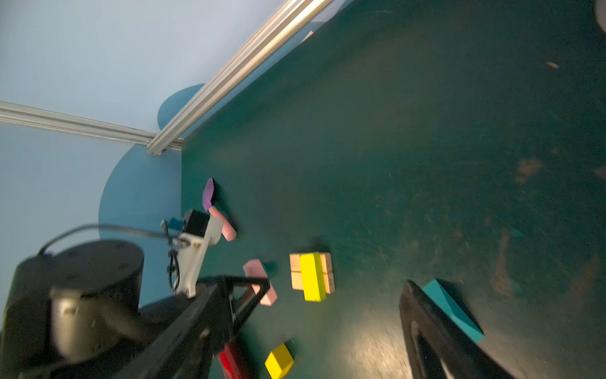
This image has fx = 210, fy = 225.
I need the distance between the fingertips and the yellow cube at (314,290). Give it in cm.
23.7 centimeters
